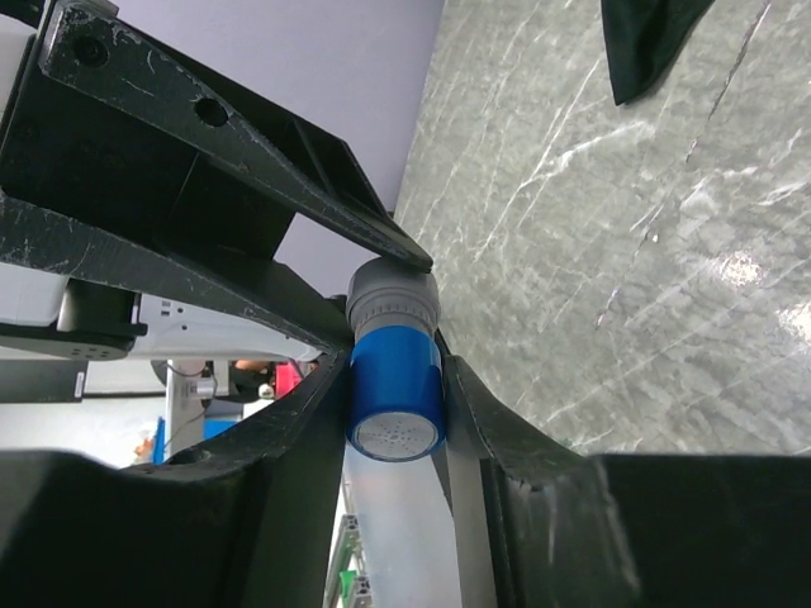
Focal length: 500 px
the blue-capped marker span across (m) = 0.025
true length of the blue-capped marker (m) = 0.062
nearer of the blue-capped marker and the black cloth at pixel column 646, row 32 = blue-capped marker
